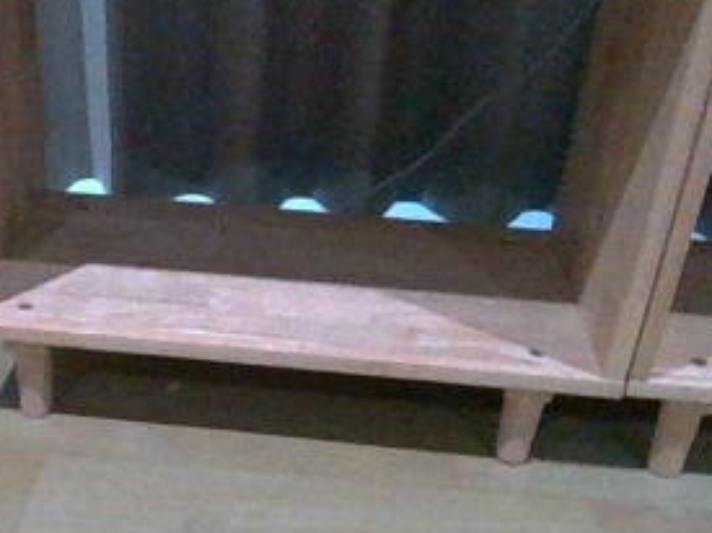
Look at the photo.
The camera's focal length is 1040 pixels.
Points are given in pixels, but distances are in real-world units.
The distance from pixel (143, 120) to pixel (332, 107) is 21 centimetres.
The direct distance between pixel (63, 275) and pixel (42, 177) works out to 15 centimetres.
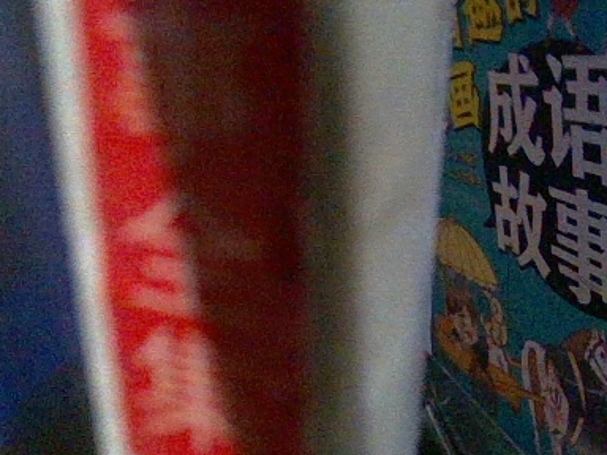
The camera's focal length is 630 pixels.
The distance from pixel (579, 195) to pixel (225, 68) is 16 centimetres.
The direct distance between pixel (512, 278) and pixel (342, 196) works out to 20 centimetres.
